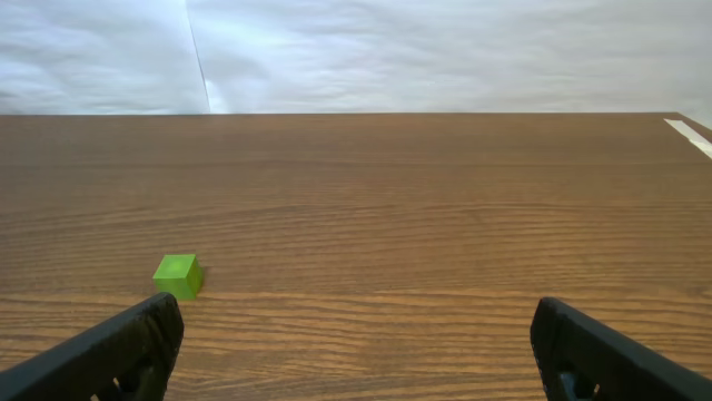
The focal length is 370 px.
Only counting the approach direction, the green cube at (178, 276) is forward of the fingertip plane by 0.150 m.
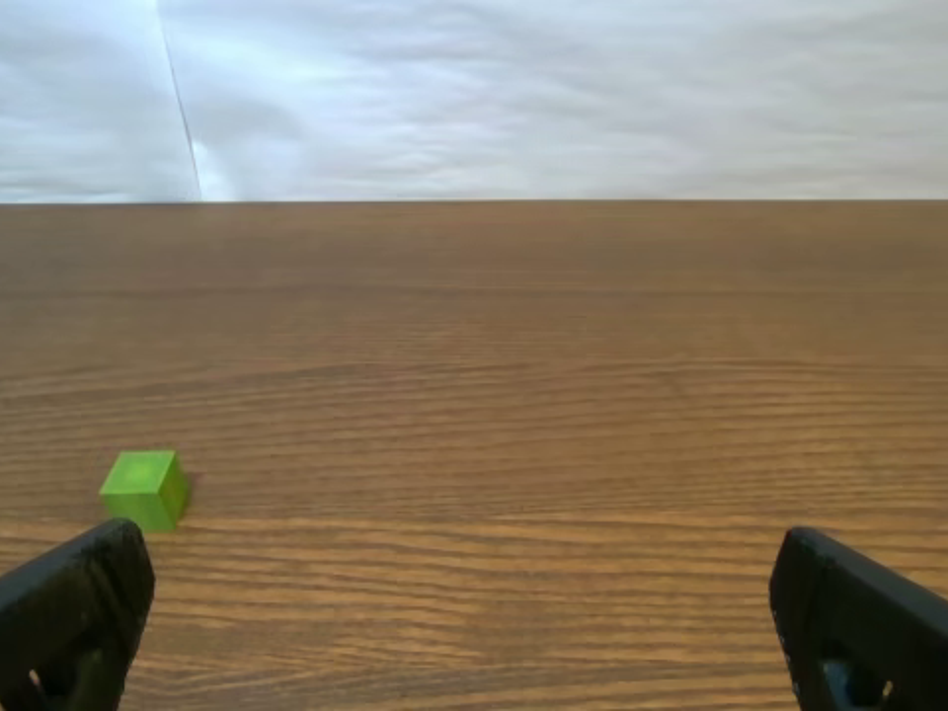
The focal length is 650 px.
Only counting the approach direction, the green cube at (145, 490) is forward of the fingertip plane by 0.150 m.
